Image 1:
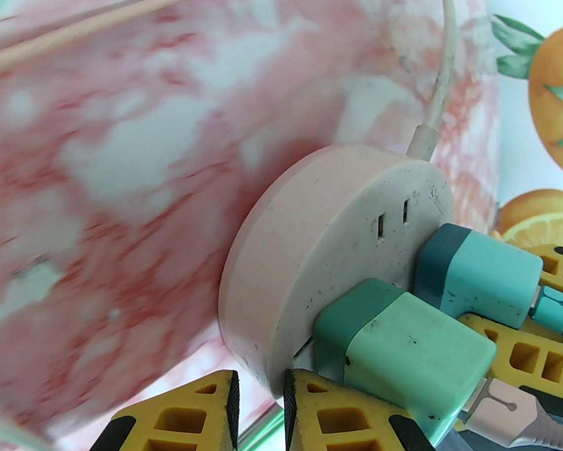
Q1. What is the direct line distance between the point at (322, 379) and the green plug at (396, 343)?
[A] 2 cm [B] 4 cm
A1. [A] 2 cm

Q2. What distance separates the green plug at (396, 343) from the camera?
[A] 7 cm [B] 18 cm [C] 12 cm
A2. [A] 7 cm

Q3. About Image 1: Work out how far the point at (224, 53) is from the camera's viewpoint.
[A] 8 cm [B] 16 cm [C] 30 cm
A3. [A] 8 cm

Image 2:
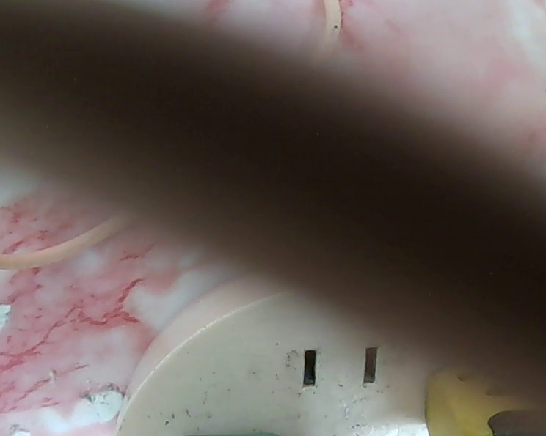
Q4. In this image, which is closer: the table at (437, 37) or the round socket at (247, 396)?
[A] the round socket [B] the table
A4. [A] the round socket

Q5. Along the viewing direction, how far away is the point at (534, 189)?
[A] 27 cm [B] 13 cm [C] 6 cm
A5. [B] 13 cm

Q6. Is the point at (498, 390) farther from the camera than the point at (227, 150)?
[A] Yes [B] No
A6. [B] No

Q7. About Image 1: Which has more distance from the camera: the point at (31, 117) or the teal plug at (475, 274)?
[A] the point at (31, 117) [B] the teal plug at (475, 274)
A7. [B] the teal plug at (475, 274)

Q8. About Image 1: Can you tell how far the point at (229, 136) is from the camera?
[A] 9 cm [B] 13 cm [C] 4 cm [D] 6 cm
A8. [A] 9 cm

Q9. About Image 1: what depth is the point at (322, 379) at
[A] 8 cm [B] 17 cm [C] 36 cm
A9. [A] 8 cm

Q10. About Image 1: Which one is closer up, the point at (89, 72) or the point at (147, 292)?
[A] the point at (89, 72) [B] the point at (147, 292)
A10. [A] the point at (89, 72)

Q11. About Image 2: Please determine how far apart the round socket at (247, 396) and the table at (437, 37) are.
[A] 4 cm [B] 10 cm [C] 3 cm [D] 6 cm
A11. [B] 10 cm

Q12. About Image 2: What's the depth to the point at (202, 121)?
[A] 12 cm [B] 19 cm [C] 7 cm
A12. [A] 12 cm

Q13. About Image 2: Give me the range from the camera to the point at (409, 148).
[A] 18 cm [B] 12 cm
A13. [B] 12 cm

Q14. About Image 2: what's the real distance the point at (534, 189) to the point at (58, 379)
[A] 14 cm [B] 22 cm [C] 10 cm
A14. [A] 14 cm

